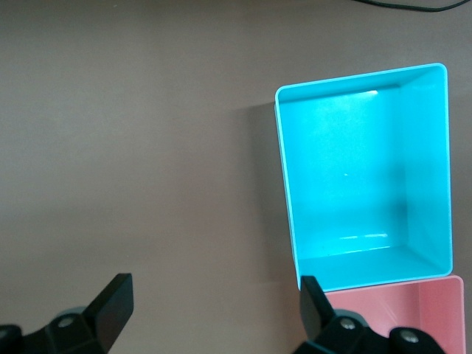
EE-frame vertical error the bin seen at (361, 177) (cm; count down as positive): -1.9
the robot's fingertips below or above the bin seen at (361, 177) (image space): below
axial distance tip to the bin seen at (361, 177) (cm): 36.5
